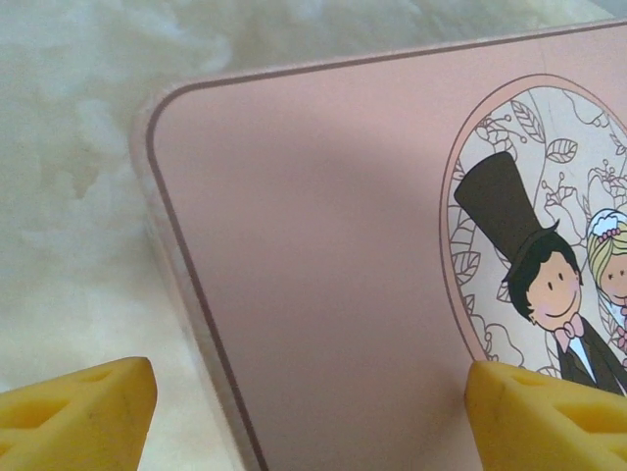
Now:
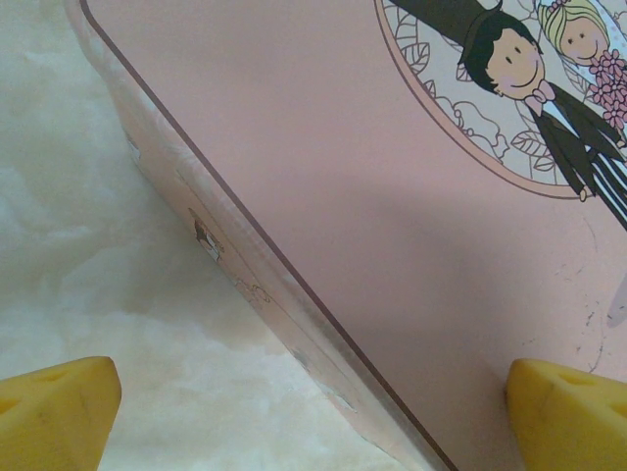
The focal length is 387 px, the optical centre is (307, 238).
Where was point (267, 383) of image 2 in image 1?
out of view
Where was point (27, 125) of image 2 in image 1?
[20, 323]
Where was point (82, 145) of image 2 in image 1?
[83, 344]
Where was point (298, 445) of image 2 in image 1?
out of view
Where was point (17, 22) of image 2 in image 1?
[13, 193]
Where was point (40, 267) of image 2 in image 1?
out of view
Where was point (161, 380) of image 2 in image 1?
out of view
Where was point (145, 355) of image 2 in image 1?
out of view
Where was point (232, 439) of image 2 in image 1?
out of view
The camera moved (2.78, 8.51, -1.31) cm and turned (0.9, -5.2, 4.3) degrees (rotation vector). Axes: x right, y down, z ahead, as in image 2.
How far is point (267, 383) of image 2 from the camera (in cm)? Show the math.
Match in image 1: out of view, so can't triangulate
Estimated depth ≈ 16.1 cm
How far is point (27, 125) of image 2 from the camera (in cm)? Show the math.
Match in image 1: (20, 323)
Lens distortion: small
Corrected for the turn = (20, 323) rotated by (-0.9, 5.2, -4.3) degrees = (77, 343)
Shift in y = 343 - 125 = 218 px
Pixels from centre = 343 - 238 = 105 px
Depth = (focal length × move down - pixels from centre × move ahead) / shift = (387 × 8.51 - 105 × (-1.31)) / 218 = (3293.37 - (-137.55)) / 218 = 3430.92 / 218 = 15.7 cm
